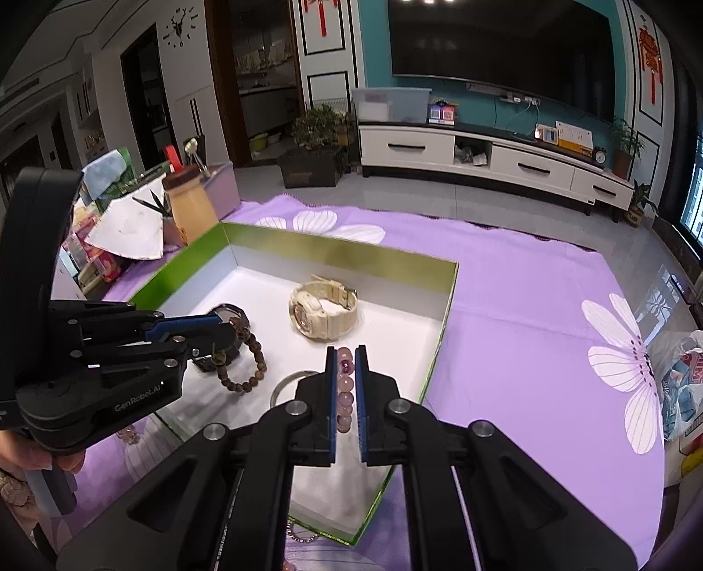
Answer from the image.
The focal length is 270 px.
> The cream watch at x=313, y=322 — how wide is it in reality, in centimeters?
6.2
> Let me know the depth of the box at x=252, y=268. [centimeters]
33.5
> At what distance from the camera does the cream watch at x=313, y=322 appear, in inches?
9.0
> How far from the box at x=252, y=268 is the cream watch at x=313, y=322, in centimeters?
15.2
